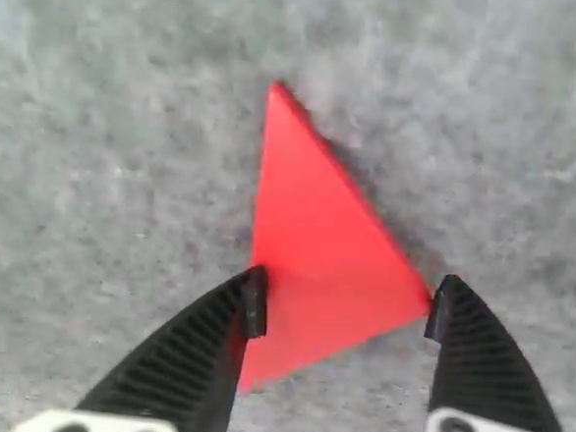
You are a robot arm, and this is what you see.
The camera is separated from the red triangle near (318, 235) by 4.4 inches.
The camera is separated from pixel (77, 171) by 4.9 inches.
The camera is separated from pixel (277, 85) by 4.1 inches.
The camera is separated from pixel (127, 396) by 3.2 inches.
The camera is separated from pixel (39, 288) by 5.7 inches.
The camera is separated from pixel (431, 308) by 4.5 inches.
